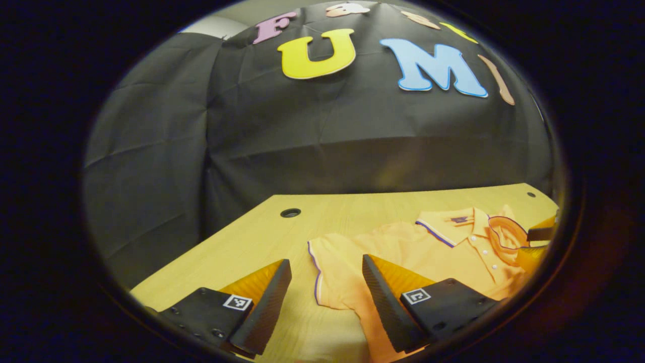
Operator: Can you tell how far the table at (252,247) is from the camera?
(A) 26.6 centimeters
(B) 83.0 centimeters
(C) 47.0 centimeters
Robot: A
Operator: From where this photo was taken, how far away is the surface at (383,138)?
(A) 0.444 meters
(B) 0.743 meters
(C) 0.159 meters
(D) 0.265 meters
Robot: A
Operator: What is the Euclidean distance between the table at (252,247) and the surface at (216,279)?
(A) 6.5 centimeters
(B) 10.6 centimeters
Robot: B
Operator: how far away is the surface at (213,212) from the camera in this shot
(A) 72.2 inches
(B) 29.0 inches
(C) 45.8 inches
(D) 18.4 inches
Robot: B
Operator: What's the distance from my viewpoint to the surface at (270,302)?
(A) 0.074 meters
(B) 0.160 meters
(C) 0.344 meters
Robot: A
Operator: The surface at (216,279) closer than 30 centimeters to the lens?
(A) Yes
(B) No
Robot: A
